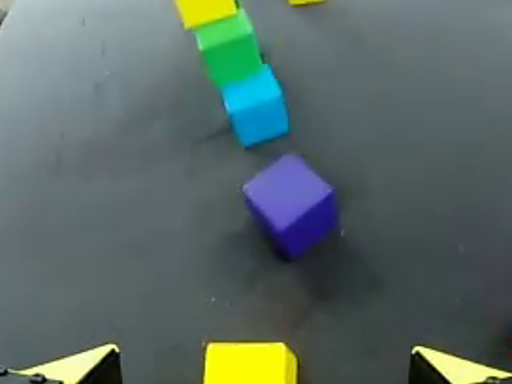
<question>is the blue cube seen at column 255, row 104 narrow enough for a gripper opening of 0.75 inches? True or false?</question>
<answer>false</answer>
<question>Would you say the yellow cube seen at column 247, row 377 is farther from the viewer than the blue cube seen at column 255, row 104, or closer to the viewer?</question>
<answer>closer</answer>
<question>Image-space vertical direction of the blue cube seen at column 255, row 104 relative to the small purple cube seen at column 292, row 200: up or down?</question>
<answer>up</answer>
